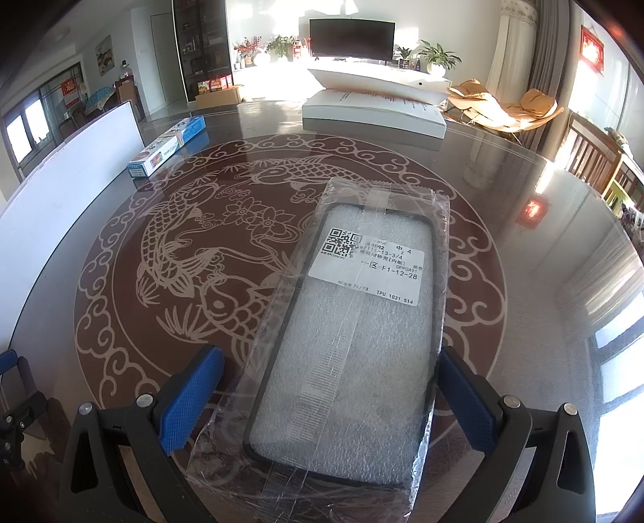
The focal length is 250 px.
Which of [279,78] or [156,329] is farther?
[279,78]

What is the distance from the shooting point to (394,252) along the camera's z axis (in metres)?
0.128

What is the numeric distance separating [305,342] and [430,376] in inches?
2.25

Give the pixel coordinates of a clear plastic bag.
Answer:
[354,334]

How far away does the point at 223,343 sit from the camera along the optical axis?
11.4cm

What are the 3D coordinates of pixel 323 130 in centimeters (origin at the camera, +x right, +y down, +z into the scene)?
(-0.3, -17.9, 26.7)

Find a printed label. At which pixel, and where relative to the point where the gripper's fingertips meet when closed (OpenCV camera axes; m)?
[368,268], offset (0.021, -0.040, -0.006)

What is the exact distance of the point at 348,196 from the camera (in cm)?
15.9

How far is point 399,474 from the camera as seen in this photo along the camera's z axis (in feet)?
0.230

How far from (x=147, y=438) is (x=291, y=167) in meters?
0.221

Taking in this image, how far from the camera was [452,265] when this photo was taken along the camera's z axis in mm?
142

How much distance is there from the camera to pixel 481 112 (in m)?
1.204

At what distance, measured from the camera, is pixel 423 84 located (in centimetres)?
187.3

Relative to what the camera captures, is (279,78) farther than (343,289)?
Yes

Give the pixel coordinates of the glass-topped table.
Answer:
(543, 250)

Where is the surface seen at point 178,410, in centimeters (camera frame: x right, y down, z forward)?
(-5.1, 4.6, 6.4)

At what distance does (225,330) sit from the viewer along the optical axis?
0.386 feet

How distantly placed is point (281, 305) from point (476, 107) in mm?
1959

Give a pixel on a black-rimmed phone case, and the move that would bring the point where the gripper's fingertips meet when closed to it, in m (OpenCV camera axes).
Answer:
(350, 362), offset (0.009, 0.000, -0.031)

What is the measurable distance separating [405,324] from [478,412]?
0.053 metres

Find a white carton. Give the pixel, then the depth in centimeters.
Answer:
(374, 113), 27.4 centimeters

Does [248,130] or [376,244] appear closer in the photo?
[376,244]
